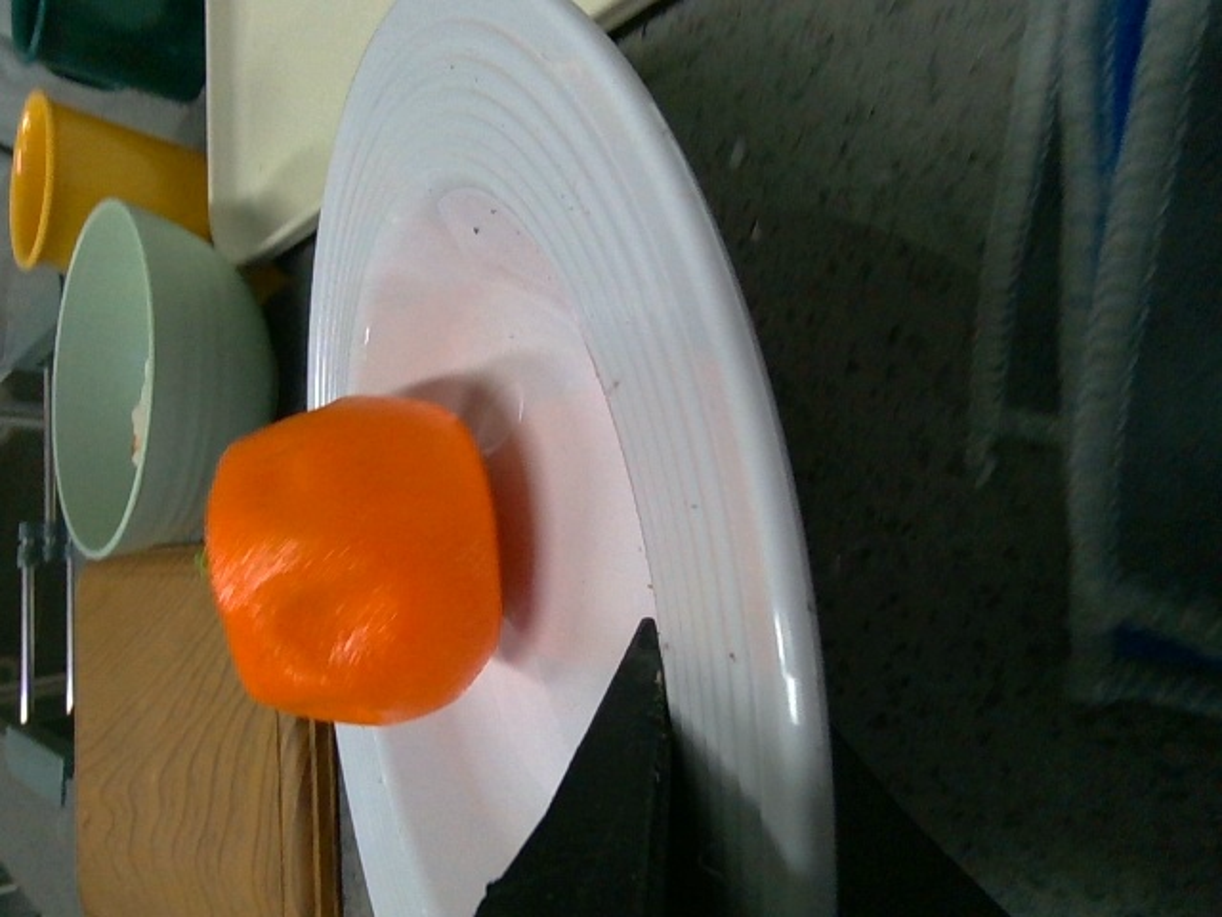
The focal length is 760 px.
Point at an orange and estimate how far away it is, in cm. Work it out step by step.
Position in the image: (350, 533)
Opposite edges: (339, 400), (366, 722)
Span in the image = √((366 − 339)² + (722 − 400)²) = 323 px
Real span ≈ 6.7 cm
Depth = focal length × real span / span in the image = 760 × 6.7 / 323 = 15.8 cm
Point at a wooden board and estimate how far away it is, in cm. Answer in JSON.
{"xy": [205, 791], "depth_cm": 31.5}
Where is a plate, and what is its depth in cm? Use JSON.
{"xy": [451, 306], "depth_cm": 17.8}
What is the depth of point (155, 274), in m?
0.252
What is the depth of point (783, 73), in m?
0.153
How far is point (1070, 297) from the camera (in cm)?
10.8
